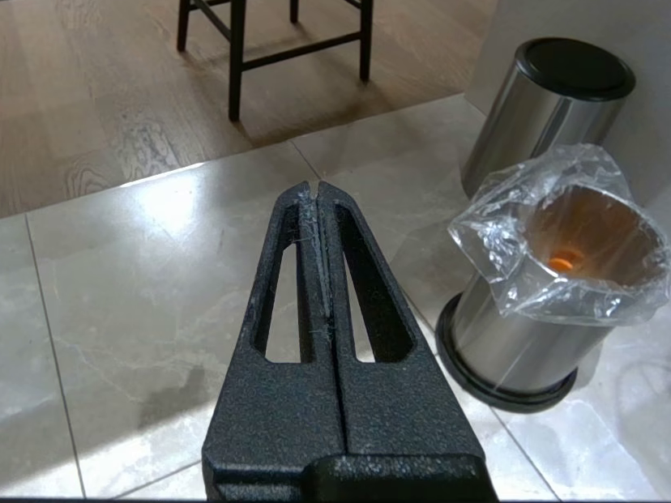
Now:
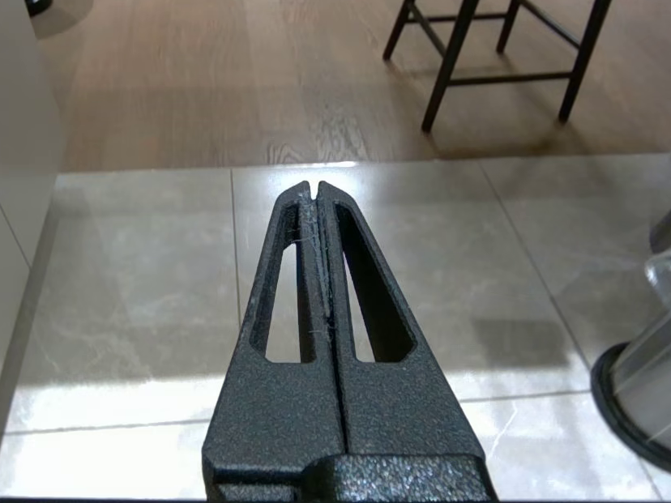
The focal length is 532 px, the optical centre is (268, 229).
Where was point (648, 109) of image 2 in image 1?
[437, 53]
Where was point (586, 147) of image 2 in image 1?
[390, 103]
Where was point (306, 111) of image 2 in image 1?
[103, 126]
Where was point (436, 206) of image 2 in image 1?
[258, 200]
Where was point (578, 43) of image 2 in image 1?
[358, 2]
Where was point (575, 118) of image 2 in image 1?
[375, 76]
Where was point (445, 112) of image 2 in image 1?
[250, 97]
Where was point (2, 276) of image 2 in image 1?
out of view
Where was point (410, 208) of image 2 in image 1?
[232, 209]
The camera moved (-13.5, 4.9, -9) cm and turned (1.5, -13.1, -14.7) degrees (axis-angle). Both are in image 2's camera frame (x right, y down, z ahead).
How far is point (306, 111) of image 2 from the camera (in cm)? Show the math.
Same point in image 1: (103, 126)
Lens distortion: small
Corrected for the turn = (103, 126) rotated by (-1.5, 13.1, 14.7) degrees = (257, 122)
Shift in x = 257 − 306 = -49 px
Pixels from centre = 257 − 268 = -11 px
Depth = (focal length × move right − pixels from centre × move ahead) / shift = (532 × (-13.5) − (-11) × (-9)) / (-49) = (-7182 − 99) / (-49) = -7281 / (-49) = 148.6 cm
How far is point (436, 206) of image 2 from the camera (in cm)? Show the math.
Same point in image 1: (258, 200)
Lens distortion: small
Corrected for the turn = (258, 200) rotated by (-1.5, 13.1, 14.7) degrees = (386, 228)
Shift in x = 386 − 436 = -50 px
Pixels from centre = 386 − 268 = 118 px
Depth = (focal length × move right − pixels from centre × move ahead) / shift = (532 × (-13.5) − 118 × (-9)) / (-50) = (-7182 − (-1062)) / (-50) = -6120 / (-50) = 122.4 cm
